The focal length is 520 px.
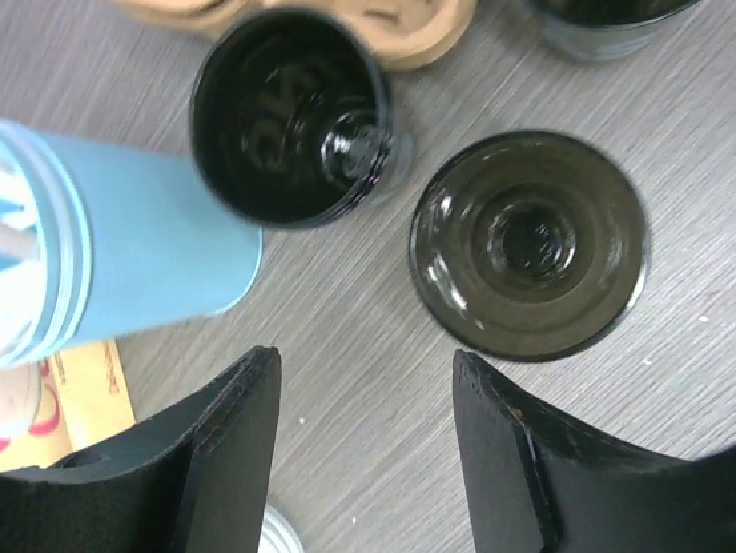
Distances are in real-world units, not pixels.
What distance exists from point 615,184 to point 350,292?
0.571ft

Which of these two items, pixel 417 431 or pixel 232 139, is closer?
pixel 232 139

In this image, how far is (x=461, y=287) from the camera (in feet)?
0.747

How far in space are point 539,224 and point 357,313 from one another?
119mm

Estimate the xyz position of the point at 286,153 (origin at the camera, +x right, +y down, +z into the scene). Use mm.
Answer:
(-43, -65, 280)

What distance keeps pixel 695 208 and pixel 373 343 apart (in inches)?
7.40

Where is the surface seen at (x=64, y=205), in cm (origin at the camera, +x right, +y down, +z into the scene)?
(-11.9, -2.8, 20.6)

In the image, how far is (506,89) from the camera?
28.3 cm

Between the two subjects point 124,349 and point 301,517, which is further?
point 124,349

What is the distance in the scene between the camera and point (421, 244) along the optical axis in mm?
217

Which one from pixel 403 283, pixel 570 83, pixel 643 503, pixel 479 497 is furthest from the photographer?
pixel 403 283

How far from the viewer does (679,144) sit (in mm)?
258

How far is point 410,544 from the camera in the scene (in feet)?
1.060

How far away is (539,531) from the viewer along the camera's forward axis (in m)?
0.071

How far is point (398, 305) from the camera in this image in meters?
0.313

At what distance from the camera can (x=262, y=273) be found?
0.343 meters

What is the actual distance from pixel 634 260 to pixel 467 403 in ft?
0.345

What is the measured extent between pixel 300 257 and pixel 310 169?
6.3 cm

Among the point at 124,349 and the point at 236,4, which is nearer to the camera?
the point at 236,4

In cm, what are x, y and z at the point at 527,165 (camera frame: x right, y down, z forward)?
(6.6, -4.6, 21.6)

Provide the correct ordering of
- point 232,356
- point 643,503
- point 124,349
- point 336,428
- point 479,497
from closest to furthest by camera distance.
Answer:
point 643,503 → point 479,497 → point 336,428 → point 232,356 → point 124,349

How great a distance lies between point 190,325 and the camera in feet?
1.199

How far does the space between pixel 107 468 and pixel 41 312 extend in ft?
0.538
